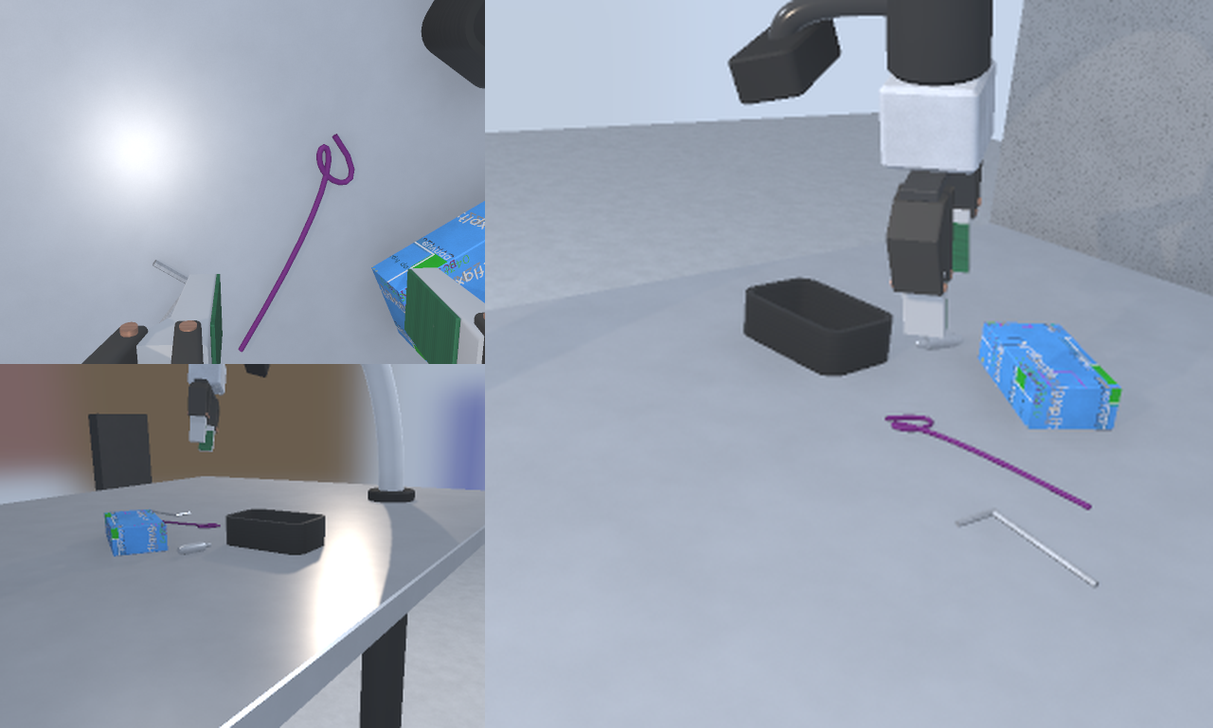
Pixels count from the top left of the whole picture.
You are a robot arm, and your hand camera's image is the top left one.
how much do we shift the wrist sideways to center the fingers on the box
Use m. Tell me briefly.

Maybe 0.110 m right.

